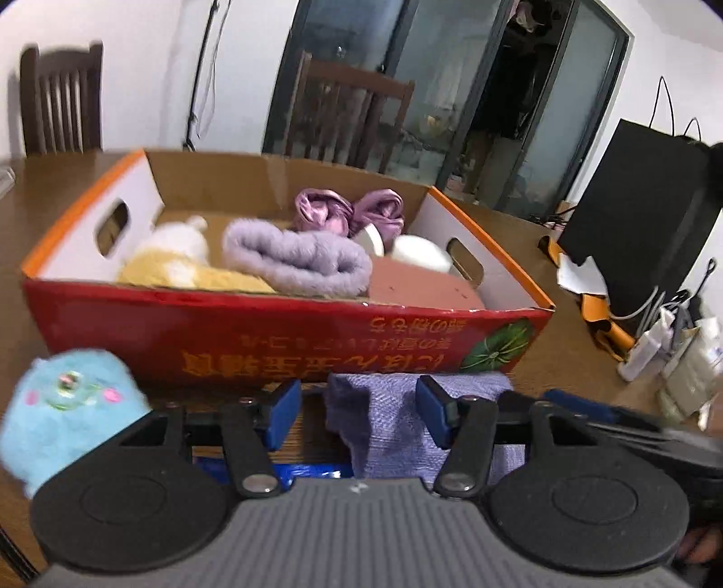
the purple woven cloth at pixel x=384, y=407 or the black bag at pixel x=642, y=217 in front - the purple woven cloth
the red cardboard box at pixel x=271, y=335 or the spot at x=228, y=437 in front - the spot at x=228, y=437
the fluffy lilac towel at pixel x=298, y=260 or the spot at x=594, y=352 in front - the fluffy lilac towel at pixel x=298, y=260
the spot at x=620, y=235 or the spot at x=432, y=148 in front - the spot at x=620, y=235
